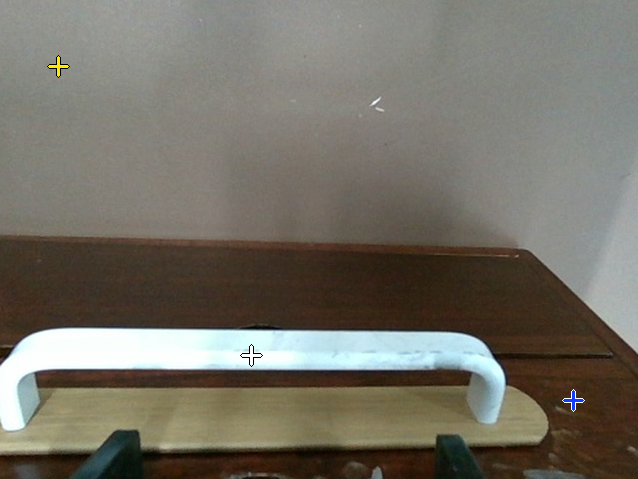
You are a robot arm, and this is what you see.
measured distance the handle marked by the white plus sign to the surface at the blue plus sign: 13.3 cm.
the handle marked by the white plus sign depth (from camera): 15.0 cm.
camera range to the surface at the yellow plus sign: 26.6 cm.
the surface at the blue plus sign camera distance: 19.4 cm.
